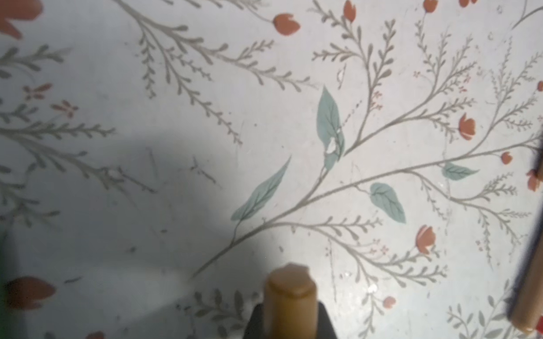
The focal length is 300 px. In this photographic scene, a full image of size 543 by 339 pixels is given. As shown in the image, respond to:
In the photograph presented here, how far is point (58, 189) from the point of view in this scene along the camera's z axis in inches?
3.44

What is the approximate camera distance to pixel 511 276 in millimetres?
150

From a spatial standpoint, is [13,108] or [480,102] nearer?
[13,108]

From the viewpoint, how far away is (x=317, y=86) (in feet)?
0.356

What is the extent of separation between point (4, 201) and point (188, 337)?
65mm

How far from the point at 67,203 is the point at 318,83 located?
0.088 metres

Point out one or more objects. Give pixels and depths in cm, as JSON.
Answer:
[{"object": "mat", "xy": [276, 69], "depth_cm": 10.3}, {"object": "brown cap", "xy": [289, 288], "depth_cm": 7.1}]

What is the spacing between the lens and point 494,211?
0.142 metres

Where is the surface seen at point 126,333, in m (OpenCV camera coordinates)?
(-0.044, 0.046, 0.096)

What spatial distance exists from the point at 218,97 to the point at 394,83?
0.237 ft

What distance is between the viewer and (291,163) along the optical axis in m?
0.108

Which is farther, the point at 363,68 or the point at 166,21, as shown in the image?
the point at 363,68

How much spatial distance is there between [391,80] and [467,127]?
0.047 m

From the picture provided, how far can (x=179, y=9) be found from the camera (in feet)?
0.303

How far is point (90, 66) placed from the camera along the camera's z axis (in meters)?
0.087

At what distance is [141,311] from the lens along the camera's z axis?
9.7 centimetres

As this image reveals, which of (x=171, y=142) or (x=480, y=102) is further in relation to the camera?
(x=480, y=102)

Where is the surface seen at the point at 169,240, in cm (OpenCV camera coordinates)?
(-3.2, 2.1, 9.7)
